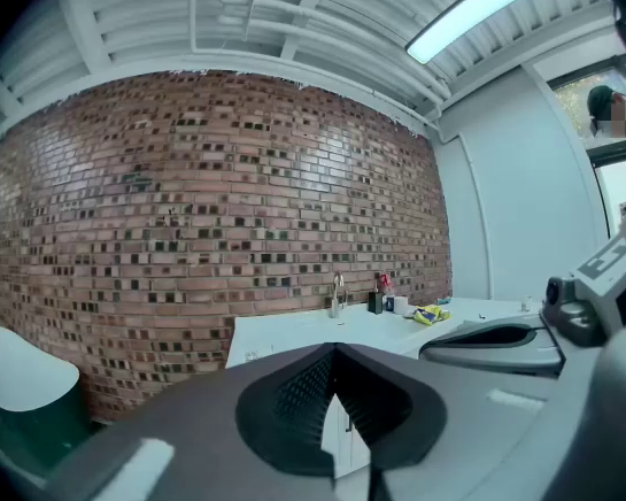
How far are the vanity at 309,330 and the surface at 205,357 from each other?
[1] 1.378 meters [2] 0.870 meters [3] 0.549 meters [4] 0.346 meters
3
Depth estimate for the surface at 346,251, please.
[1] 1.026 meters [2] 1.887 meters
1
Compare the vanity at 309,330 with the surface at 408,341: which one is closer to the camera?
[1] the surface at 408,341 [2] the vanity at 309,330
1
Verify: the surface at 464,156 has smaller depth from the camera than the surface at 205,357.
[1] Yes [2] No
2
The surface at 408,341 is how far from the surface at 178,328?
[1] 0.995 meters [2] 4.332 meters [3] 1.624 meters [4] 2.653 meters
1
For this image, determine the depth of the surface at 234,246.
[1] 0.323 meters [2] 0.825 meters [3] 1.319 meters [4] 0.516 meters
2
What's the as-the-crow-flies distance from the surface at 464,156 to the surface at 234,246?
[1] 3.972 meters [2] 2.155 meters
2
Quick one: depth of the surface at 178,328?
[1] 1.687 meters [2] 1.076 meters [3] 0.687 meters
3
